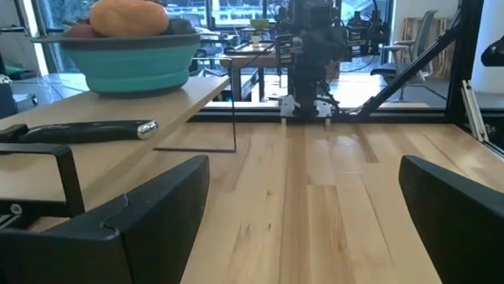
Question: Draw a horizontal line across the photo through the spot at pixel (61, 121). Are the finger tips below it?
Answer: yes

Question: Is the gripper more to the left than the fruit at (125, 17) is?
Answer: no

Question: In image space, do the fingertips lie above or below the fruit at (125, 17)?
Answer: below

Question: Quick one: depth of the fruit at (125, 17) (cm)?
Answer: 36.3

